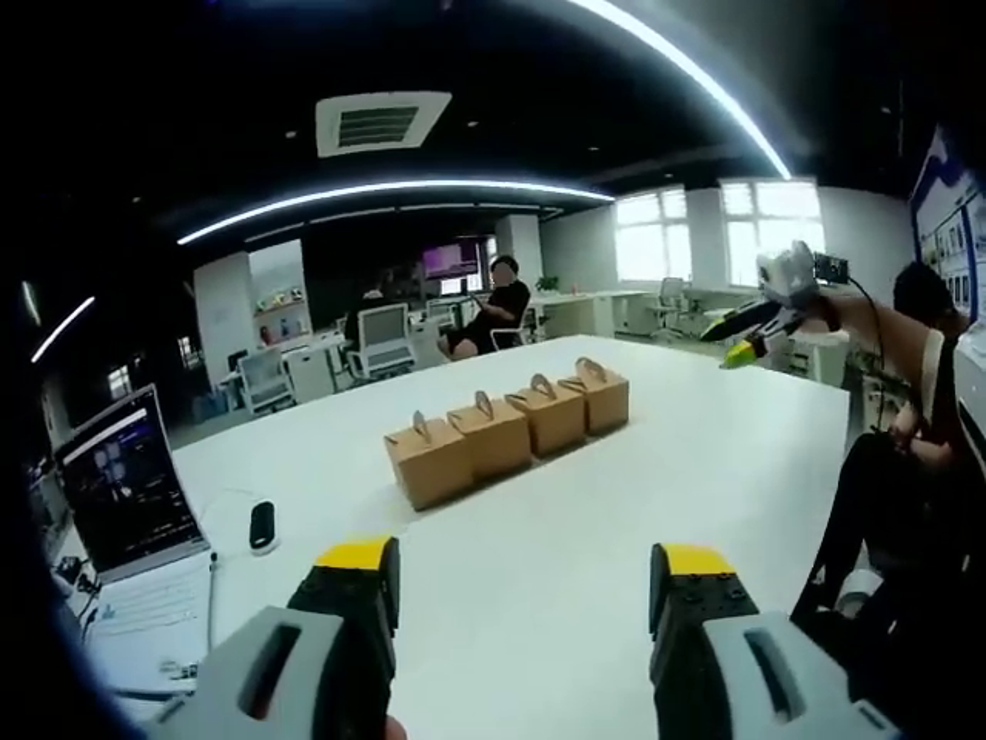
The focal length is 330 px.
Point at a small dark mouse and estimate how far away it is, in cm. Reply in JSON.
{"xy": [262, 517], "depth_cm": 36.1}
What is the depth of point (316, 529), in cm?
36.5
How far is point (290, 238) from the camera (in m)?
3.775
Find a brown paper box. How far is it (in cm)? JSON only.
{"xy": [552, 407], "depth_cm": 49.4}
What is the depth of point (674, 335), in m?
4.477
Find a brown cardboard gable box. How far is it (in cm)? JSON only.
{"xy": [429, 454], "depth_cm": 39.8}
